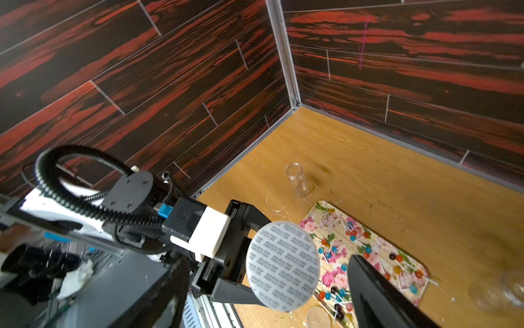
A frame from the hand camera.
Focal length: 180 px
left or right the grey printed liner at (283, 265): right
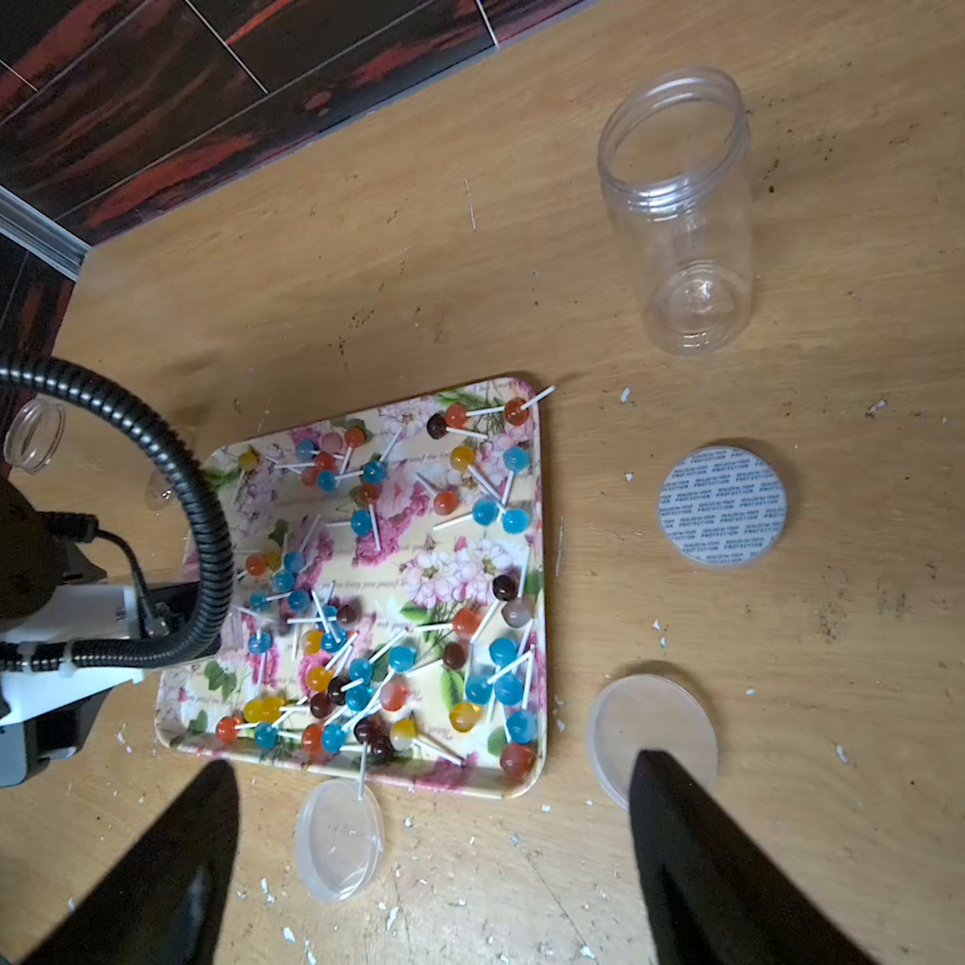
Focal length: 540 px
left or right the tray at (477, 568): right
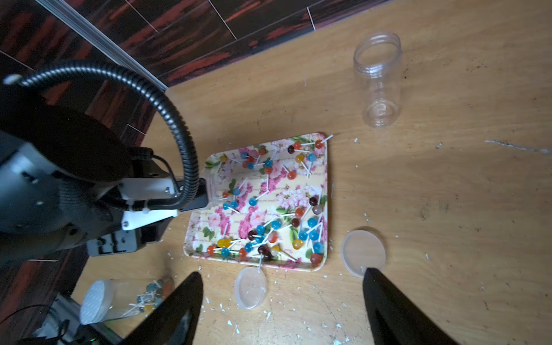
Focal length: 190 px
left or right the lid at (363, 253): right
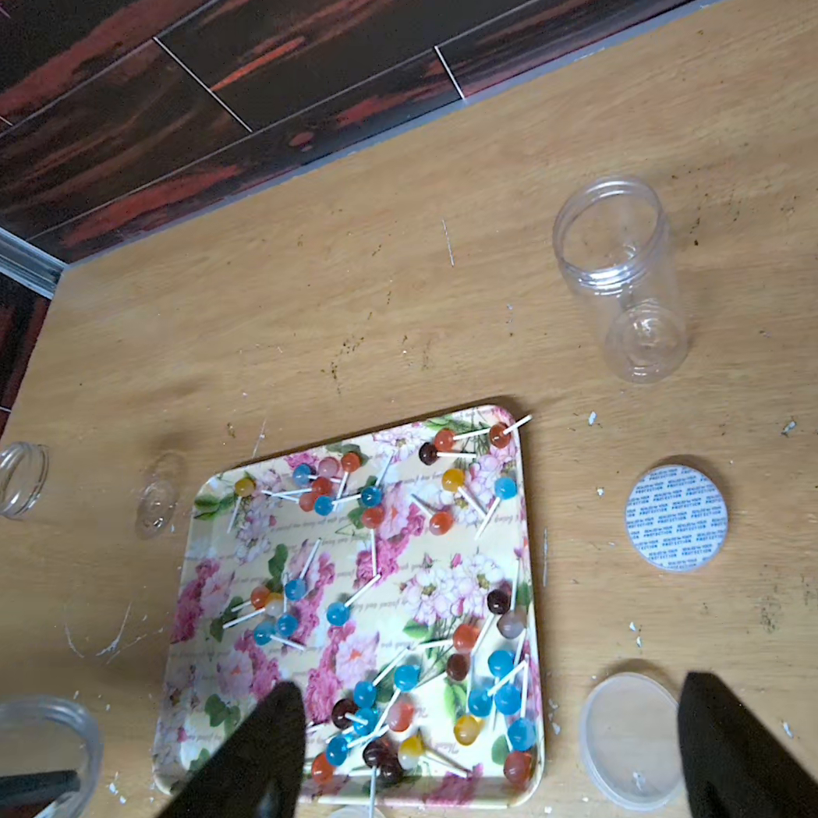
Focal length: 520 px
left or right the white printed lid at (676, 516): right
